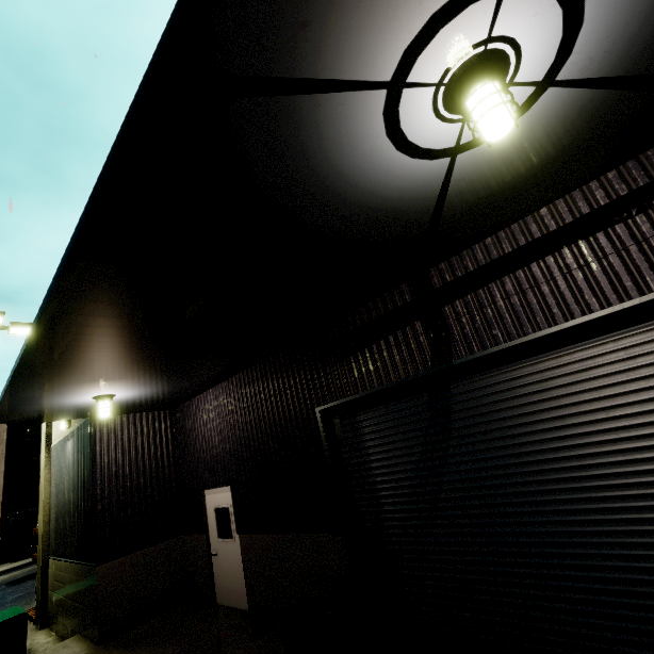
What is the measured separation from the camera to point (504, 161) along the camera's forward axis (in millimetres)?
3067

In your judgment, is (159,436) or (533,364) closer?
(533,364)

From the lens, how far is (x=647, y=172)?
3.44 m

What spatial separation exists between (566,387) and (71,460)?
12.4 meters

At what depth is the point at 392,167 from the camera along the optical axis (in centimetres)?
280

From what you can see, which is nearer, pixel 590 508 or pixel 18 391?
pixel 590 508

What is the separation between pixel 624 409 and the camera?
3.65m

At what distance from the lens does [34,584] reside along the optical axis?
17.4 meters

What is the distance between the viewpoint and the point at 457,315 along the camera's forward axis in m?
4.63

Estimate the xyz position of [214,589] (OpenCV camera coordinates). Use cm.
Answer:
(-269, 627, 815)

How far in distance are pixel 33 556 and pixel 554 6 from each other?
63.7 feet

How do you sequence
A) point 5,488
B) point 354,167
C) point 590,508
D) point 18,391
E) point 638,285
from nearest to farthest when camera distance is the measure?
point 354,167
point 638,285
point 590,508
point 18,391
point 5,488

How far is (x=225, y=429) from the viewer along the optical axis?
8.23 m

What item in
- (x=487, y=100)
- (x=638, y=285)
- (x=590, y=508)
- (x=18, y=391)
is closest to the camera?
(x=487, y=100)

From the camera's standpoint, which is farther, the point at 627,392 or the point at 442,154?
the point at 627,392

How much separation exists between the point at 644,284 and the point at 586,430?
1.65 metres

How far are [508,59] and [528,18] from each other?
0.22 meters

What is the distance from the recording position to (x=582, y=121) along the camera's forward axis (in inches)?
112

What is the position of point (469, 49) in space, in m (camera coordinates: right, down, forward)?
(0.84, -1.65, 2.02)

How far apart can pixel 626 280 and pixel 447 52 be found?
9.78ft

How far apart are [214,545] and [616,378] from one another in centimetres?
887

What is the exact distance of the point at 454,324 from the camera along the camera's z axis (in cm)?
465

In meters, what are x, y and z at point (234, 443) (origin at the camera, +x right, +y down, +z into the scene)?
(-2.15, 2.71, 7.92)
